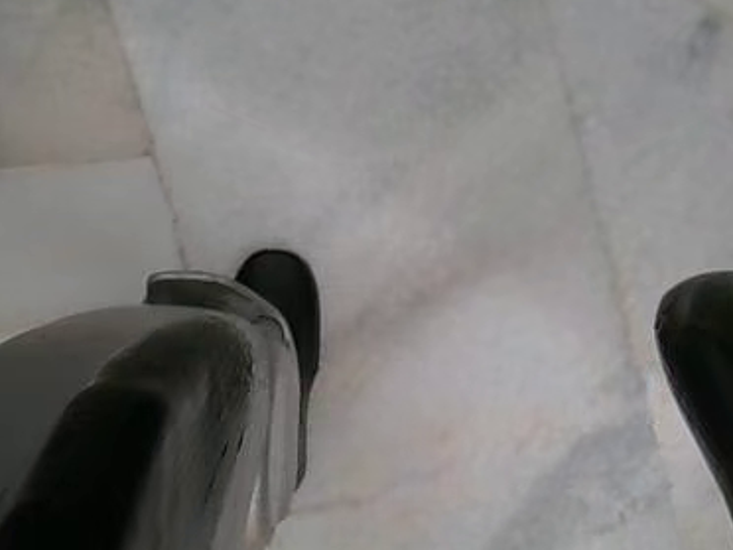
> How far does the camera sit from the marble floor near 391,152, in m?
~0.640 meters.
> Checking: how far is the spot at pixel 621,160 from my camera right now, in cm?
~64.9 centimeters.
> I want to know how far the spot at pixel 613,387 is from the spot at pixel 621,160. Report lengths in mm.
~182 millimeters.
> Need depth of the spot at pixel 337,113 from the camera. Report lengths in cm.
~63.7 centimeters.
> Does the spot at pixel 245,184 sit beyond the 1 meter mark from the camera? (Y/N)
N.
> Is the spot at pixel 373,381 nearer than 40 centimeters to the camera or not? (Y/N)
N.
